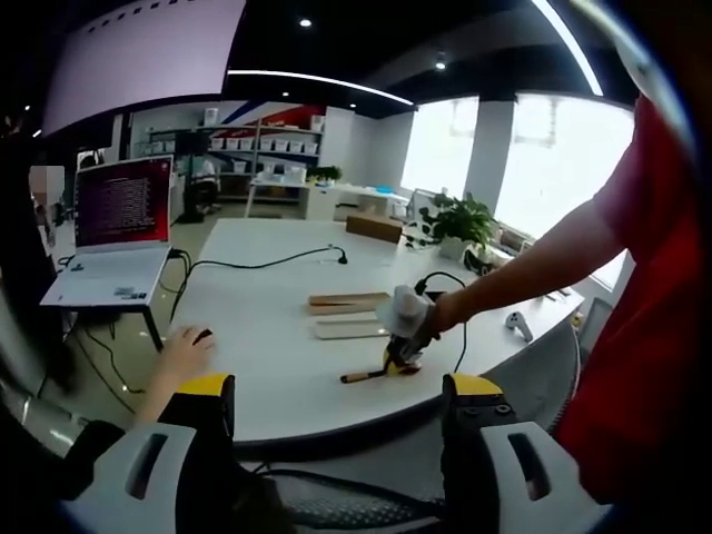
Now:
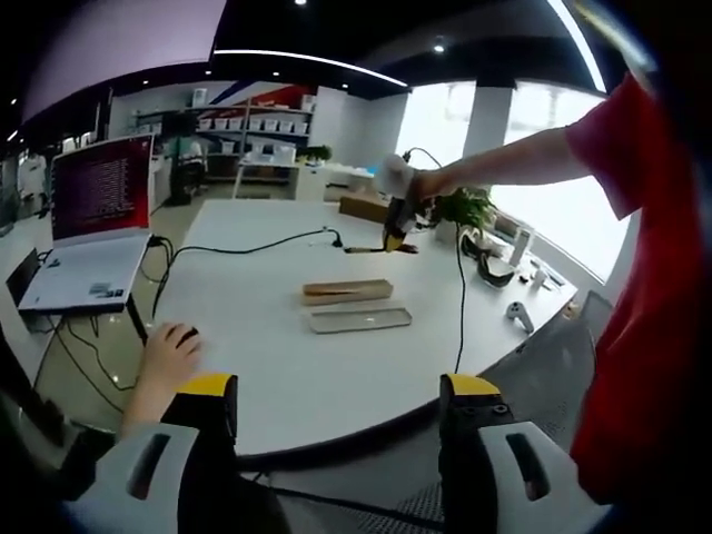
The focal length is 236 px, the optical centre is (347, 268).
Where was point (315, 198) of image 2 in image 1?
[325, 218]
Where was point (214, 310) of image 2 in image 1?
[228, 317]
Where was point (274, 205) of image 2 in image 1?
[285, 224]
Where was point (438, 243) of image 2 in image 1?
[442, 258]
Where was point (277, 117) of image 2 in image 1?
[287, 137]
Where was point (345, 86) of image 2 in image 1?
[353, 105]
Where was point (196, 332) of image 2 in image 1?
[211, 333]
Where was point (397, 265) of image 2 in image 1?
[400, 279]
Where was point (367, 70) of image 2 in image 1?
[373, 89]
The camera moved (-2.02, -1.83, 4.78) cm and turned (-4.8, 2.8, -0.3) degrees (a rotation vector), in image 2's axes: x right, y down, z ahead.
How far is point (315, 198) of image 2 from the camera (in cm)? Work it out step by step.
In image 1: (325, 218)
Lens distortion: small
Corrected for the turn = (325, 218) rotated by (4.8, -2.8, 0.3) degrees = (313, 196)
Parallax in x = 313 - 315 = -2 px, too small to triangulate
Estimated depth ≈ 332.2 cm
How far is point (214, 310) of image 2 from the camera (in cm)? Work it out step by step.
In image 1: (228, 317)
Lens distortion: too large to triangulate
Estimated depth ≈ 43.3 cm
